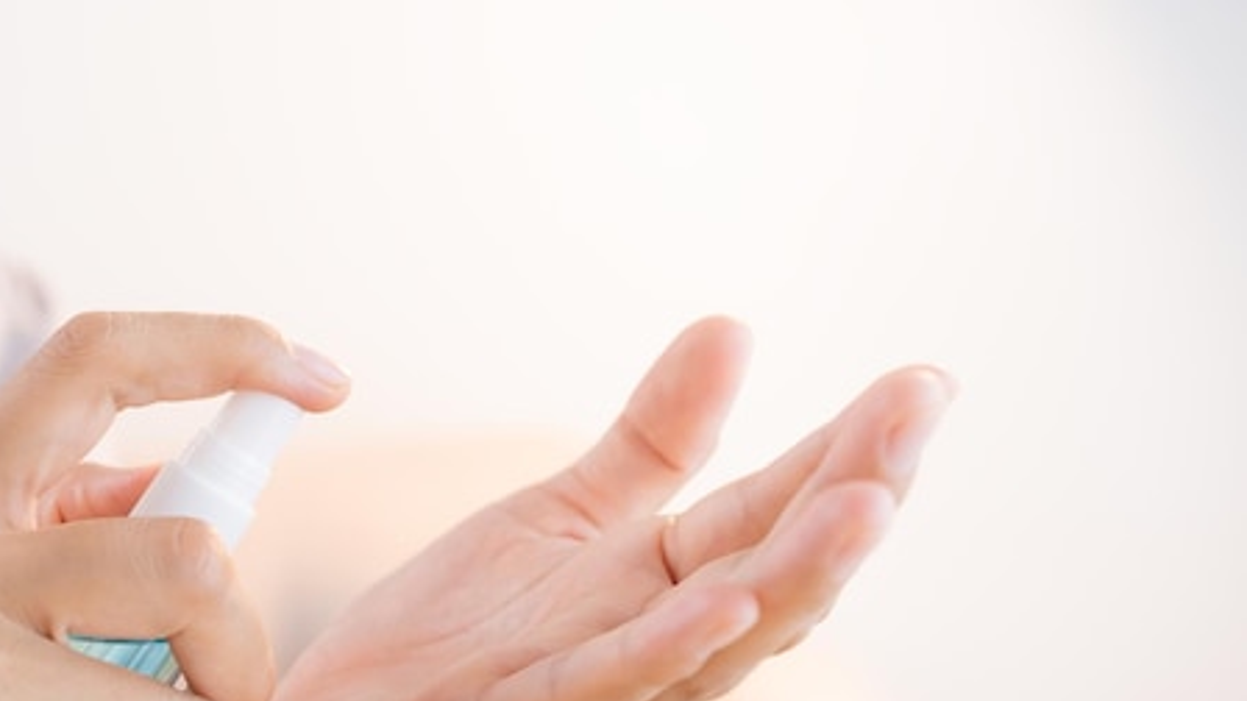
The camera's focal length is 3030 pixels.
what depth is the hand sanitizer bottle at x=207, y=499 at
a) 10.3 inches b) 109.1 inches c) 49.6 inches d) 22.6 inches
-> d) 22.6 inches
